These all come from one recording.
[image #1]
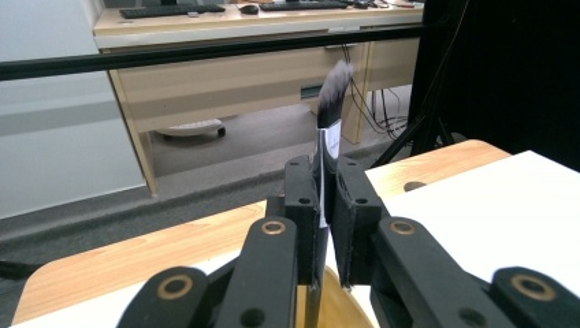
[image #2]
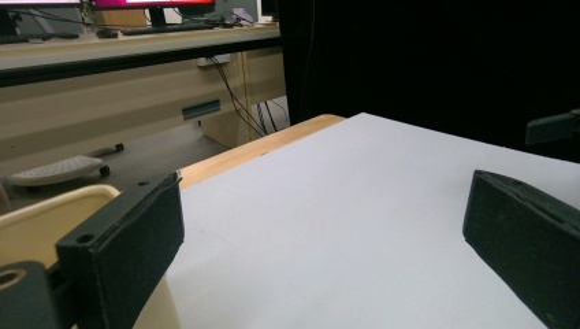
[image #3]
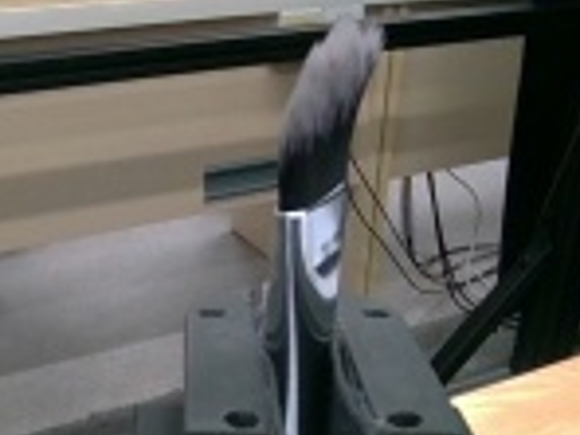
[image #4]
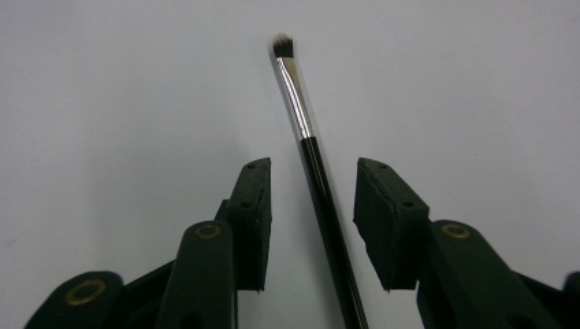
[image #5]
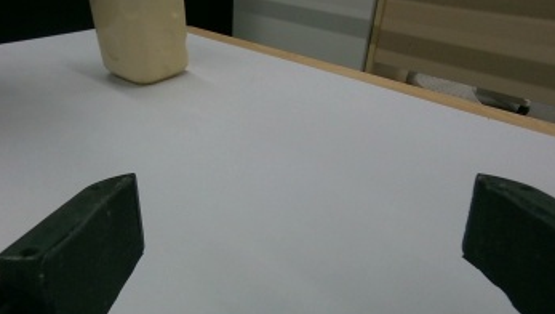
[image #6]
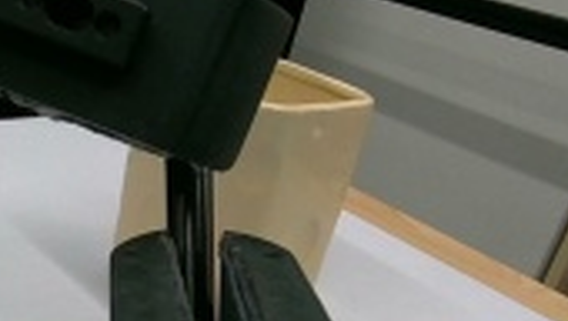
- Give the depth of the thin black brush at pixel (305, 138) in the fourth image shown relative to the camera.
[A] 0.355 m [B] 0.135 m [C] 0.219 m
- B
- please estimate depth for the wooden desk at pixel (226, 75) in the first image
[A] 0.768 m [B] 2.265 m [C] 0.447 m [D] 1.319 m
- D
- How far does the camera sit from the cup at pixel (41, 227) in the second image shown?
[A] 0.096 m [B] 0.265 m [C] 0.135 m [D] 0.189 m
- D
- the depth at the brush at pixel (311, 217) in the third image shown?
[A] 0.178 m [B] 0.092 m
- B
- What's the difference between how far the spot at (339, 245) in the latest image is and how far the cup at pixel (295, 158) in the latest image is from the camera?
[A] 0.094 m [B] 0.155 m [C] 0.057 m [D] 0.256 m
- B
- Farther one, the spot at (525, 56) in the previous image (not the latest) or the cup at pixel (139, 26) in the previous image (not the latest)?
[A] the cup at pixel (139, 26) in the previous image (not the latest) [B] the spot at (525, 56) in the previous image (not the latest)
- B
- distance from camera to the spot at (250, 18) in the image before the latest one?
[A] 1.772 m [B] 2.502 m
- A
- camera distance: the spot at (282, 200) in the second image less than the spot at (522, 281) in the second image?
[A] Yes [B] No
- B
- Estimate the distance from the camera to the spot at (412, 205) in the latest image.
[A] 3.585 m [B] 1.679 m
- B
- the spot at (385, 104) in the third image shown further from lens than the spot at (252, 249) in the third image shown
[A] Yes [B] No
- B
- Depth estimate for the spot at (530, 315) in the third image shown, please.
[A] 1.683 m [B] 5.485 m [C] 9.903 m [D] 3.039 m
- A
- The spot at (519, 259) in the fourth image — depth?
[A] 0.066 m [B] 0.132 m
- B
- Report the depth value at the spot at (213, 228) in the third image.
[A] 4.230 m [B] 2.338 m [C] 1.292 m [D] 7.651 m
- B
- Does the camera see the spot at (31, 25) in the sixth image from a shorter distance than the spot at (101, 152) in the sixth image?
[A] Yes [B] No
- A
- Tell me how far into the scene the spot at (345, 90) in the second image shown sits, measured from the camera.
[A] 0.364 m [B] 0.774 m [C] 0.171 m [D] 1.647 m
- D
